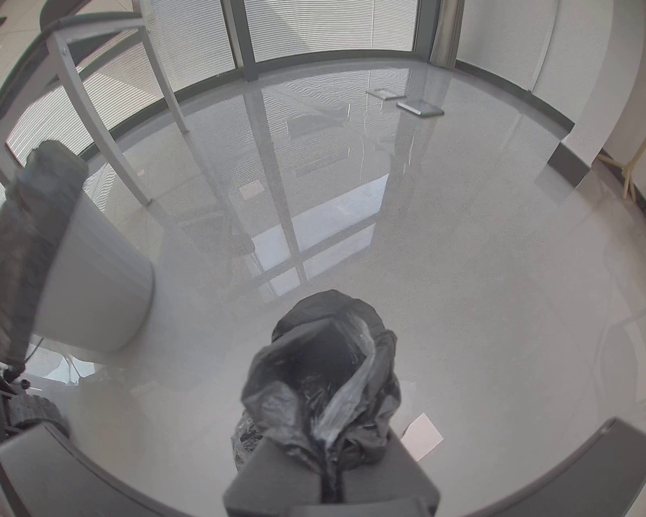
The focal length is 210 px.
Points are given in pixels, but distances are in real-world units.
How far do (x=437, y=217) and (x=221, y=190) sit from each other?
0.405m

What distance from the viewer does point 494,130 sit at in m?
0.521

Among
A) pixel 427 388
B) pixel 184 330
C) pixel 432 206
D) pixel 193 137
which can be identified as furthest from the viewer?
pixel 193 137

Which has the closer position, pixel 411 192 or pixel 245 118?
pixel 411 192

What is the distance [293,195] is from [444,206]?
0.269 m

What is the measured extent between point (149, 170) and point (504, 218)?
89.7 cm

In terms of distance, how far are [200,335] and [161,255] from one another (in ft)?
0.578

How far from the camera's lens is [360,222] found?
0.313 meters

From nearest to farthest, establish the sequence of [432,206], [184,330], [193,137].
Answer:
[184,330]
[432,206]
[193,137]

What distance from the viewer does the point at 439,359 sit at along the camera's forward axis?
20.6cm

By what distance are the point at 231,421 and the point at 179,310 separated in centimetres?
16.6

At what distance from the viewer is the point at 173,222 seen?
0.343 metres

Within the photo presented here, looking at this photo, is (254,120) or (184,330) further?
(254,120)

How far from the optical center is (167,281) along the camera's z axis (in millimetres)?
279

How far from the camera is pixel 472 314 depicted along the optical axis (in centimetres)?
22.8

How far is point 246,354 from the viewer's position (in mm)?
223

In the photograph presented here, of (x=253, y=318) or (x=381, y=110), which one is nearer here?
(x=253, y=318)

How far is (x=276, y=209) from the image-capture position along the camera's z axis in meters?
0.338

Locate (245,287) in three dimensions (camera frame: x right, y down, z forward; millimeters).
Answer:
(-105, 39, 267)

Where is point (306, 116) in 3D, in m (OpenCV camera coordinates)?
(-0.051, -0.421, 0.538)

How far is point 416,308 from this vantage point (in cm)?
23.9

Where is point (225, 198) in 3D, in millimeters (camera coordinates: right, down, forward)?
(-187, -115, 363)

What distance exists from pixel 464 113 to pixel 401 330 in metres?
0.850
